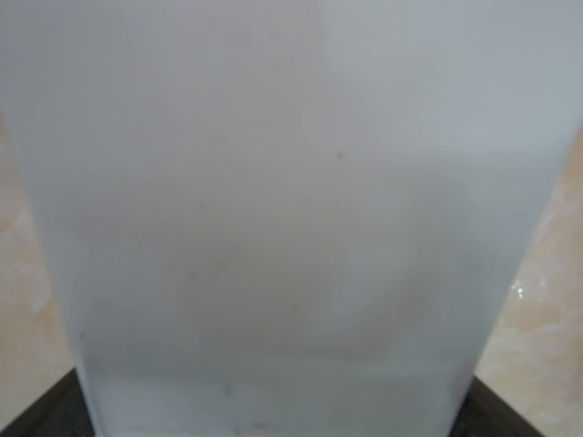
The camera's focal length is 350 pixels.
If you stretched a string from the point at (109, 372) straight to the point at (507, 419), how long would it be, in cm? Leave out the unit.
8.3

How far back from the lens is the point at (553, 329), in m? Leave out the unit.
0.160

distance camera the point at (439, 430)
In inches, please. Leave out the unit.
3.4

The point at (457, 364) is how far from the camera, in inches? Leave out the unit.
3.1

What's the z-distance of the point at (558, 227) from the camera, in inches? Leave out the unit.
5.3

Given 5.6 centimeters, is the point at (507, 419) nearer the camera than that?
no

